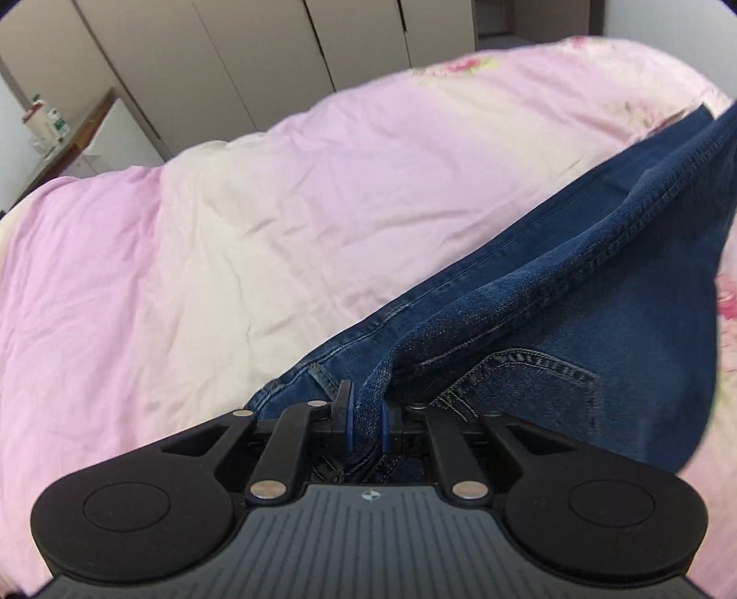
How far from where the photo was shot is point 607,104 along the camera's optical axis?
1.223 feet

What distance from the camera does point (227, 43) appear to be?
0.98 metres

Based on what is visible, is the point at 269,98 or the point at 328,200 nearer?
the point at 328,200

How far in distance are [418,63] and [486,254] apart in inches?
61.08

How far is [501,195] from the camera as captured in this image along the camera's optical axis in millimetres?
327

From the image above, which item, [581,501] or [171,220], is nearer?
[581,501]

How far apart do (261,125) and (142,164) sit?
591mm

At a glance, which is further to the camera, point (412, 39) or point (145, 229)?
point (412, 39)

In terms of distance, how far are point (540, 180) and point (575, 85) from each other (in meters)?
0.27

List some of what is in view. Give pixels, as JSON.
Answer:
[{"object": "side table", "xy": [94, 124]}, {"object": "back pocket", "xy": [530, 373]}]

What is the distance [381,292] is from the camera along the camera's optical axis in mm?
303

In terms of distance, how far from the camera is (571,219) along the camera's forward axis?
0.983 ft

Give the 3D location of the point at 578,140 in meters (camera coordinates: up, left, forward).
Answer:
(0.215, -0.267, 0.351)

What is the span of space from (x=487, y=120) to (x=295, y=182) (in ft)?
0.87

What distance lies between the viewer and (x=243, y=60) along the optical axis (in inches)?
42.34

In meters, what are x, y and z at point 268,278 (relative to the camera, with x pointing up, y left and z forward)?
(0.027, 0.103, 0.334)

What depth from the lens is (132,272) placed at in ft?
1.21

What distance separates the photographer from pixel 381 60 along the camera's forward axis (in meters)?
1.29
